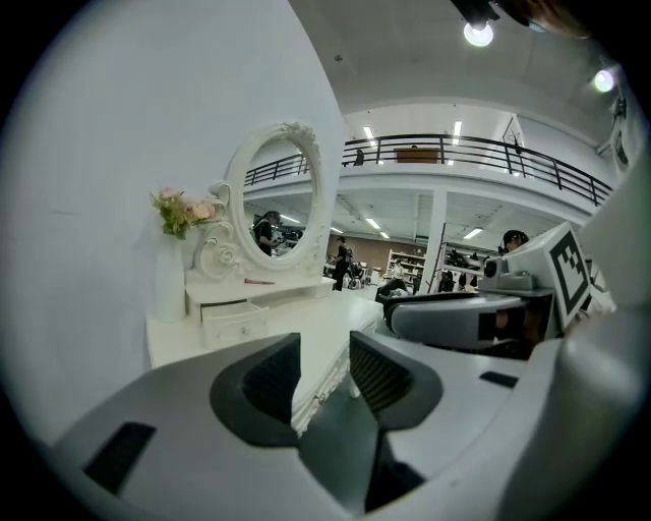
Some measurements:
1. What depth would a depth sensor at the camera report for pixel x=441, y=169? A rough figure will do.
Approximately 2.0 metres
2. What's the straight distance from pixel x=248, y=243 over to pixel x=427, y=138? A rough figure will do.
Approximately 3.8 metres
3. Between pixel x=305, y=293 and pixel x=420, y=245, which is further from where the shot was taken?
Pixel x=420, y=245
